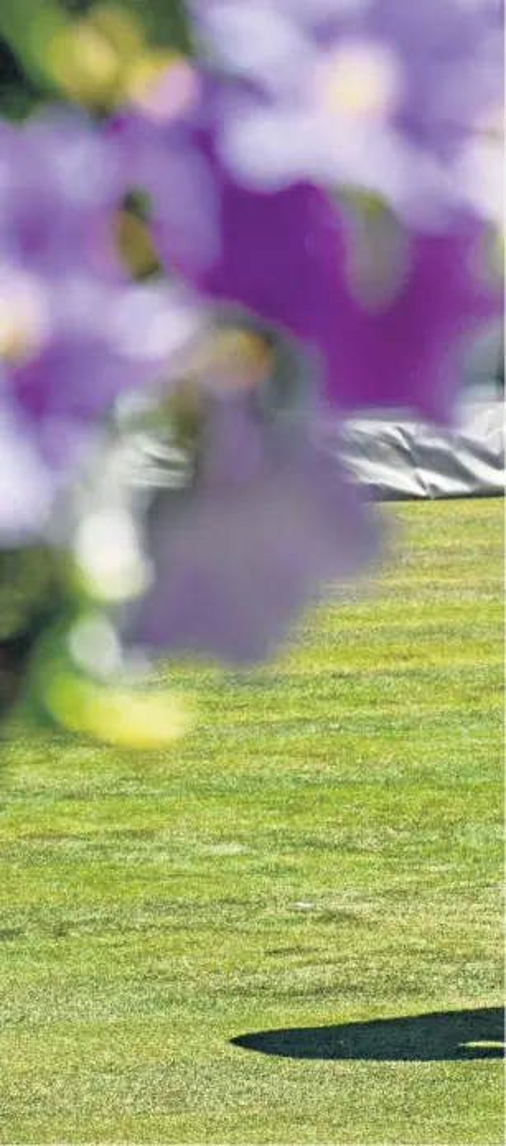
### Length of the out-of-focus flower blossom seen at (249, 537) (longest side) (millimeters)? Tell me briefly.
The estimated length of the out-of-focus flower blossom seen at (249, 537) is 45 millimeters.

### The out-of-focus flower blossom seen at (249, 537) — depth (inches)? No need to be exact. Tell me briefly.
The depth of the out-of-focus flower blossom seen at (249, 537) is 26 inches.

